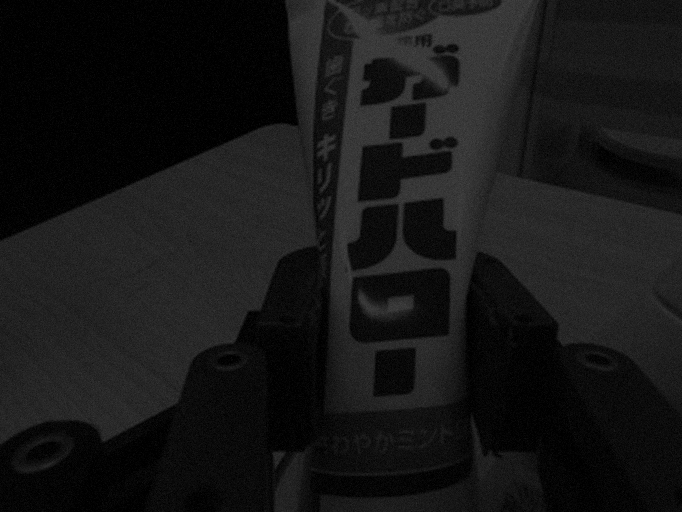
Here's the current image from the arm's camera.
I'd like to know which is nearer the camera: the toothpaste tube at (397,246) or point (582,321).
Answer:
toothpaste tube at (397,246)
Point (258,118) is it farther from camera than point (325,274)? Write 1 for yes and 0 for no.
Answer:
1
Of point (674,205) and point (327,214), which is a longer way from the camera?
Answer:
point (674,205)
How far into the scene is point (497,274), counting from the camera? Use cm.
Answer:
9.0
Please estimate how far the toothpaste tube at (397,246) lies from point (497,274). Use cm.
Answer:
2.1
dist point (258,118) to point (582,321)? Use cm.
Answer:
143.3
